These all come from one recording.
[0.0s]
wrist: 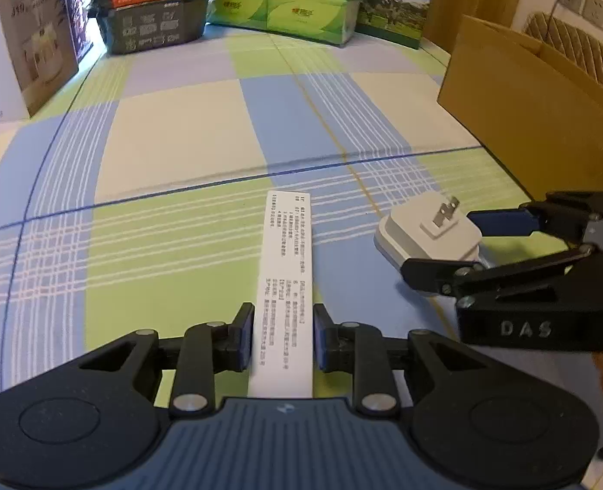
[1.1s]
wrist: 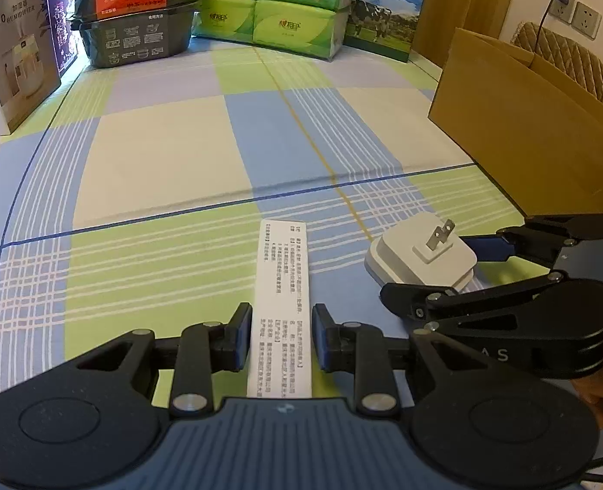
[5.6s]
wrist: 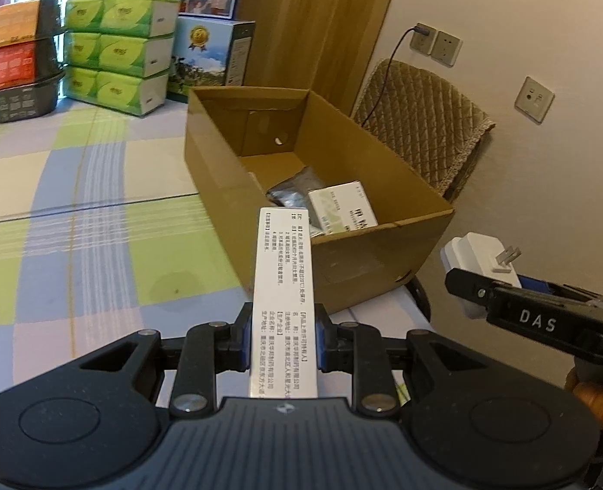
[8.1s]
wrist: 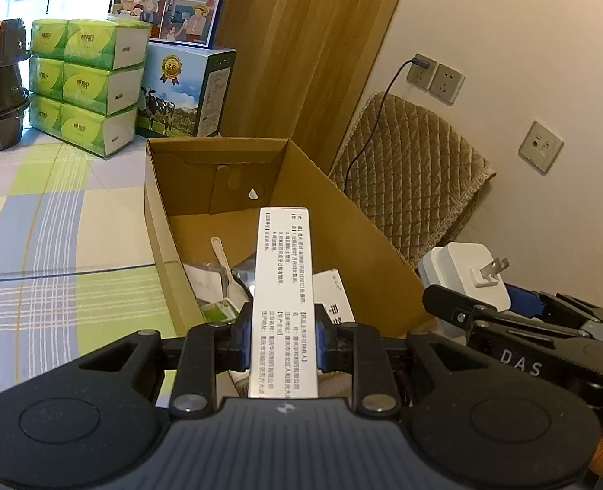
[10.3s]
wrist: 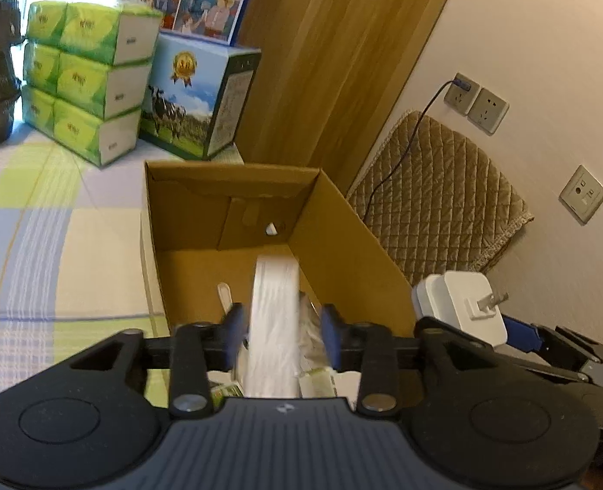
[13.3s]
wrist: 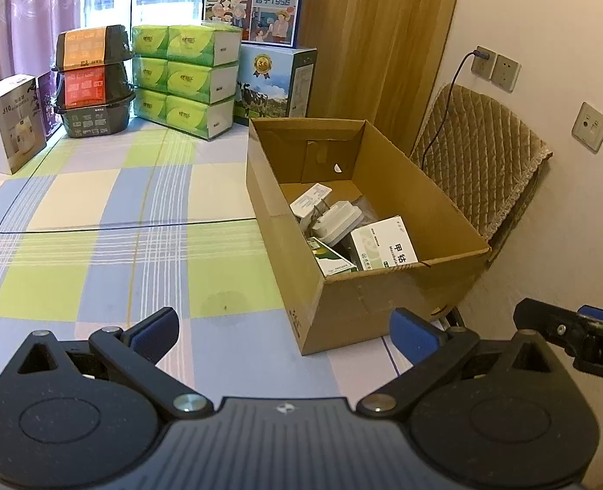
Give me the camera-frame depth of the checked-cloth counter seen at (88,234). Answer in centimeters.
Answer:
41.9cm
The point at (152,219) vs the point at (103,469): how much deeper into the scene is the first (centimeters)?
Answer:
42.9cm
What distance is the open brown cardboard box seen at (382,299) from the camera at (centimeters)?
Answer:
30.5cm
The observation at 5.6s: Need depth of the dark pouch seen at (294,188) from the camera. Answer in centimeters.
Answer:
42.9cm
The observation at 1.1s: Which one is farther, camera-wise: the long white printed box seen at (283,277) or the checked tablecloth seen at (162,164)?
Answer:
the checked tablecloth
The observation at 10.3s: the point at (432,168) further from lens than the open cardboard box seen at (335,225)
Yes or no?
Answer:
yes
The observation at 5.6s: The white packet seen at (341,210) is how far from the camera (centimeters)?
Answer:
37.6cm
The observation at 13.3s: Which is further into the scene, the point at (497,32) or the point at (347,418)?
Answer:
the point at (497,32)
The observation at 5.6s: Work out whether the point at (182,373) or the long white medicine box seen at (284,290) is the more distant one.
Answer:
the long white medicine box seen at (284,290)
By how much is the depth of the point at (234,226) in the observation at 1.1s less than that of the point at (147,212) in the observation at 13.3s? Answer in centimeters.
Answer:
25.2cm
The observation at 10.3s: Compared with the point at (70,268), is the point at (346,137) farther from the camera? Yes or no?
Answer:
yes
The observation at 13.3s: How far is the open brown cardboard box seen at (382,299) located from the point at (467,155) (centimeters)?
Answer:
68.0cm
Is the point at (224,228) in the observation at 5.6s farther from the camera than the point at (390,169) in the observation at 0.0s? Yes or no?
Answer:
yes
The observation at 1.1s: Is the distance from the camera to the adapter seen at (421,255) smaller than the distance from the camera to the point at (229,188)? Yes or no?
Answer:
yes
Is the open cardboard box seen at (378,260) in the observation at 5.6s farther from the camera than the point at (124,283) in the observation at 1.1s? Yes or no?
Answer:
yes
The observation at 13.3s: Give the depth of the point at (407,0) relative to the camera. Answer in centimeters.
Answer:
69.7cm
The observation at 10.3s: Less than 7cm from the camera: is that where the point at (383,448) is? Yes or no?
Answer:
yes
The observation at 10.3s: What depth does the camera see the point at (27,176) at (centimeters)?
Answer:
35.2cm
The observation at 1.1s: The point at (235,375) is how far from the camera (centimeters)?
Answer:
15.5cm
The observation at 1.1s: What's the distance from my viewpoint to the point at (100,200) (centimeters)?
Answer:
22.0cm
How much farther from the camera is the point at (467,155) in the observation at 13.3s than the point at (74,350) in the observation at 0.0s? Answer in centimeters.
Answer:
63.2cm
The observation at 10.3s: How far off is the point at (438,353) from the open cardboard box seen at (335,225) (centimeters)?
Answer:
30.0cm
